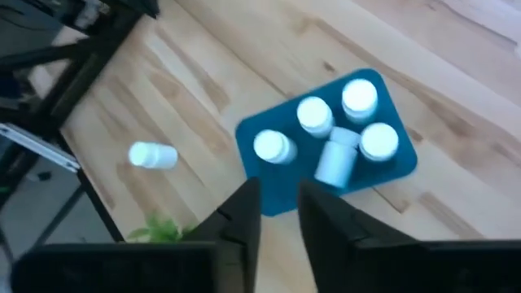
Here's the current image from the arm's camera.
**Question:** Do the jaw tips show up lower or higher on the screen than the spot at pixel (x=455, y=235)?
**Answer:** Higher

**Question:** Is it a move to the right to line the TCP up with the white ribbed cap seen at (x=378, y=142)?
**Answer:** Yes

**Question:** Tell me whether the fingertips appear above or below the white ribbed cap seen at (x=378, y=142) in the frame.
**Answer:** Below

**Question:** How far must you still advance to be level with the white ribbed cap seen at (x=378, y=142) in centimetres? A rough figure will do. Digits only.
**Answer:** 16

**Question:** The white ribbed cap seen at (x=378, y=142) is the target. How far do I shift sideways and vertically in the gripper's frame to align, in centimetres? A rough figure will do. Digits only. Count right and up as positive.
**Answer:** 11, -4

